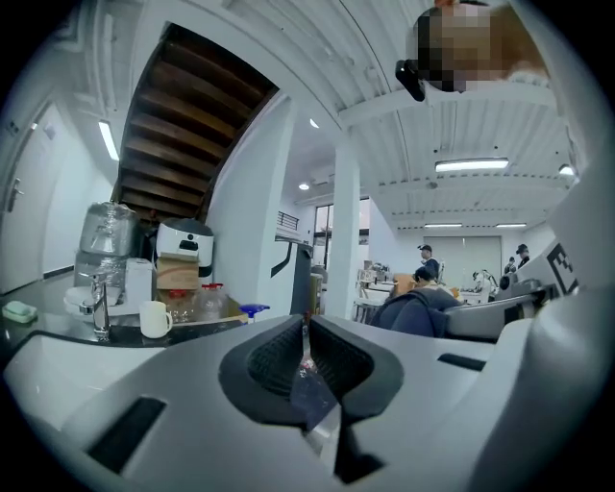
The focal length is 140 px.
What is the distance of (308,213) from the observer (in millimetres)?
7182

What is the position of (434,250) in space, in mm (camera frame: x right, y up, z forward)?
(4098, -186, 3788)

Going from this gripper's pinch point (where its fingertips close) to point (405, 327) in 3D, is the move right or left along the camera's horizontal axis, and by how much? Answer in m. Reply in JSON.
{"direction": "right", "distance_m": 0.090}

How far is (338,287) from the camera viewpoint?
4.657 feet

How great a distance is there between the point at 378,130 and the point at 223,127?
189.0cm

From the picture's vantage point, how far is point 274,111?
4.111ft

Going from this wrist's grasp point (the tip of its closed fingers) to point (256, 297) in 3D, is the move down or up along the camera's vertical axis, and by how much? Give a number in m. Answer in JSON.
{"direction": "down", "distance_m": 0.278}

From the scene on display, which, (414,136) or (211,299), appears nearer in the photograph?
(211,299)

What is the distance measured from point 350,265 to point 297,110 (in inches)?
64.66

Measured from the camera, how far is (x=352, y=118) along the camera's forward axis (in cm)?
129.5

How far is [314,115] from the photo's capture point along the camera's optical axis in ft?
4.046

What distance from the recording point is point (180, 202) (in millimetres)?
1691

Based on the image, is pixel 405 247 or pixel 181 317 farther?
pixel 405 247

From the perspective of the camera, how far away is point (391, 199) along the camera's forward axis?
127.95 inches

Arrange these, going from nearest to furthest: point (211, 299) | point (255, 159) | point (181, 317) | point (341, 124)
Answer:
point (181, 317), point (211, 299), point (255, 159), point (341, 124)

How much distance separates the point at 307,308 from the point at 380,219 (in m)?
4.774

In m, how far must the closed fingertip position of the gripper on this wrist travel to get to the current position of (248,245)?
0.987

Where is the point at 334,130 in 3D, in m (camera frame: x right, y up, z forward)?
(0.317, 1.321, 1.405)

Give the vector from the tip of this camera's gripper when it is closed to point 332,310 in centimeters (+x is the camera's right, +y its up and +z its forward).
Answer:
(24.8, -63.7, 130.9)

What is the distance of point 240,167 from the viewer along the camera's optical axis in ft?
4.708

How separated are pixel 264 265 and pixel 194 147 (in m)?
1.600

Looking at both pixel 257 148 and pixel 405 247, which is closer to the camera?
pixel 257 148

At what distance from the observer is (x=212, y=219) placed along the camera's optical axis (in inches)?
68.94

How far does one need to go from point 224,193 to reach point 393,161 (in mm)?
2638

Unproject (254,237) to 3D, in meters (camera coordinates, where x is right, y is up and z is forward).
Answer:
(-0.366, 0.047, 0.964)

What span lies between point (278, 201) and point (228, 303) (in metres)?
0.876

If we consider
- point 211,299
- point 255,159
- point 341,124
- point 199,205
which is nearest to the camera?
point 211,299
